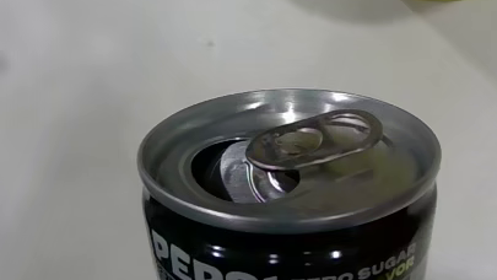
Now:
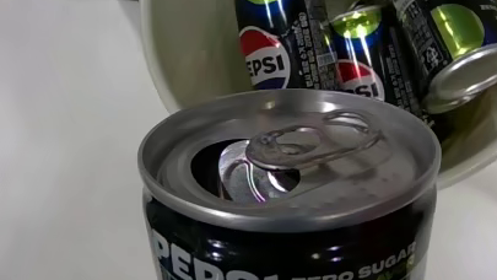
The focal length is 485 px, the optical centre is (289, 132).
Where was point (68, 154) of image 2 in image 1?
[109, 56]
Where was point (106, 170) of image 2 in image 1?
[152, 64]
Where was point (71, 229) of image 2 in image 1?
[118, 132]
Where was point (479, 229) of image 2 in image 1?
out of view
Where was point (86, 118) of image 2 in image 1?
[127, 16]
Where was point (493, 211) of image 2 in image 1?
out of view
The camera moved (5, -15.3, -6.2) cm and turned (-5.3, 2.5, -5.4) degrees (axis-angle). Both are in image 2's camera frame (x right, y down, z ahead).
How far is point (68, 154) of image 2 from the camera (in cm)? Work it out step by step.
Match in image 1: (109, 56)
Lens distortion: small
Without the rotation = (109, 56) rotated by (5.3, -2.5, 5.4) degrees = (91, -11)
Parallax in y = -11 - 154 = -165 px
Pixels from centre = -11 - 132 = -143 px
Depth = (focal length × move down - pixels from centre × move ahead) / parallax = (485 × (-15.3) - (-143) × (-6.2)) / (-165) = (-7420.5 - 886.6) / (-165) = -8307.1 / (-165) = 50.3 cm
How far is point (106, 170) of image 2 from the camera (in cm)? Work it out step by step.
Match in image 1: (152, 64)
Lens distortion: small
Without the rotation = (152, 64) rotated by (5.3, -2.5, 5.4) degrees = (135, 2)
Parallax in y = 2 - 170 = -168 px
Pixels from centre = 2 - 132 = -130 px
Depth = (focal length × move down - pixels from centre × move ahead) / parallax = (485 × (-15.3) - (-130) × (-6.2)) / (-168) = (-7420.5 - 806) / (-168) = -8226.5 / (-168) = 49.0 cm
